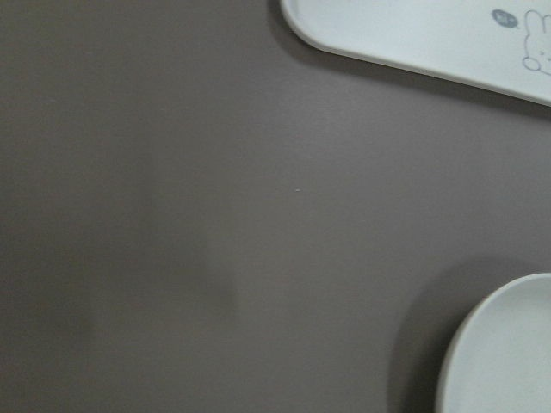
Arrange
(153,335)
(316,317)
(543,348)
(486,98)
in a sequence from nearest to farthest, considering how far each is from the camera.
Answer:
(153,335)
(316,317)
(543,348)
(486,98)

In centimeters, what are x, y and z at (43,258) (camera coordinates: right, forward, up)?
(-13.5, 23.2, -2.9)

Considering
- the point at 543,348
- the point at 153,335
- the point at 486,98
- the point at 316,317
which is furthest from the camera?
the point at 486,98

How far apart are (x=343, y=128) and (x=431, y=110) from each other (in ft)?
0.255

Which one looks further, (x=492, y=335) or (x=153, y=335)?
(x=492, y=335)

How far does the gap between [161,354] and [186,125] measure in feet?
0.477

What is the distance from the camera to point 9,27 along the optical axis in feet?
0.837

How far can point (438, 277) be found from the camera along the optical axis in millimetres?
286

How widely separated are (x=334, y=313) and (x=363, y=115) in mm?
147

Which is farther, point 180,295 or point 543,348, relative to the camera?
point 543,348

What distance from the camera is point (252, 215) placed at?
0.267 meters

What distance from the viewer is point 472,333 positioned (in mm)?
267

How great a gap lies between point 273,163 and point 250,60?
0.078 m

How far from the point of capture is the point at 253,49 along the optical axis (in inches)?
11.48

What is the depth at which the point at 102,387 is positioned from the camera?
225 millimetres

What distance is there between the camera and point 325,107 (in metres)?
0.295

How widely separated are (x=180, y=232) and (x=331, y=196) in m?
0.107

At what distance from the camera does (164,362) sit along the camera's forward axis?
23.5 cm

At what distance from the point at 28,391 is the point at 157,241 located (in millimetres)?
105

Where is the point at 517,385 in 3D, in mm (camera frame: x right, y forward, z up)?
(168, 276, -123)

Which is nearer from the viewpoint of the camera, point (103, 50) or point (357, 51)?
point (103, 50)

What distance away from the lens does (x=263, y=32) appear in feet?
0.971

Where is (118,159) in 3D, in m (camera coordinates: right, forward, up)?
(-0.099, 0.252, 0.031)
